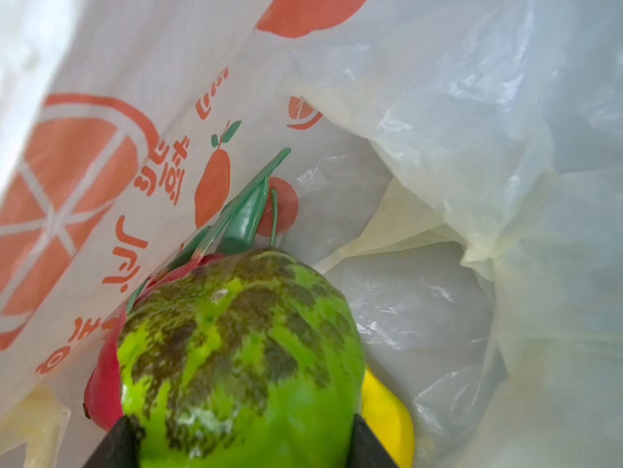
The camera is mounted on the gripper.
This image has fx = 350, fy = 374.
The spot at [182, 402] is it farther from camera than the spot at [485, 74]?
Nope.
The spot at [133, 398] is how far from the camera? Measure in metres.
The camera depth at the spot at [133, 398] is 0.078 meters.
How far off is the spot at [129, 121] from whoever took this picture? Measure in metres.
Measured from the camera, the spot at [129, 121] is 0.065 meters away.
